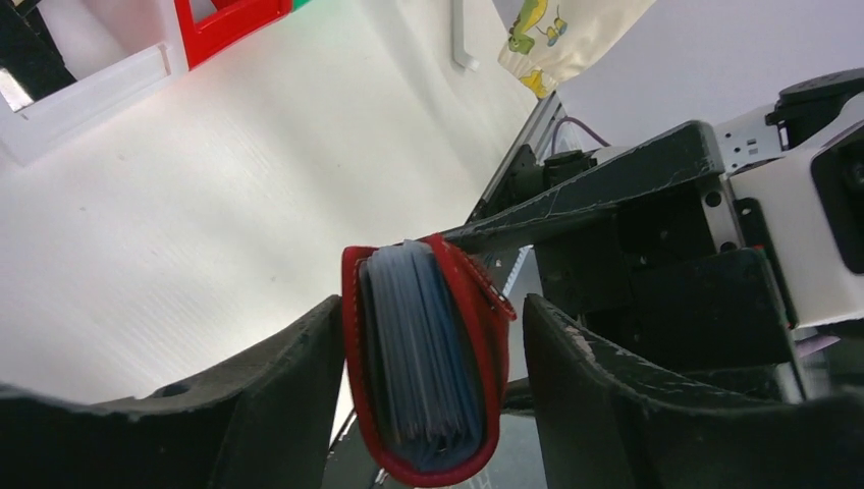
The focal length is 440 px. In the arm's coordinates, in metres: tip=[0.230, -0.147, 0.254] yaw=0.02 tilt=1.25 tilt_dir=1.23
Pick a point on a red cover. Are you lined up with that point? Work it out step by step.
Red cover: at (487, 311)
Going straight down, the gripper lands at: (433, 300)
Gap right in the picture ≈ -0.004 m
Gap up in the picture ≈ -0.005 m
Picture right, in the arm's axes = (cos(yaw), sin(yaw)) = (cos(0.02), sin(0.02)) = (1.000, 0.020)
Picture up, in the arm's axes = (-sin(yaw), cos(yaw)) = (-0.020, 1.000)
Move = gap right · picture right + gap up · picture up = -0.004 · (1.000, 0.020) + (-0.005) · (-0.020, 1.000) = (-0.004, -0.005) m
Goal = tip + move = (0.230, -0.147) + (-0.004, -0.005) = (0.226, -0.152) m
Distance to move = √((-0.004)² + (-0.005)²) = 0.006 m
Lined up (within 0.02 m)? 0.006 < 0.02, so yes
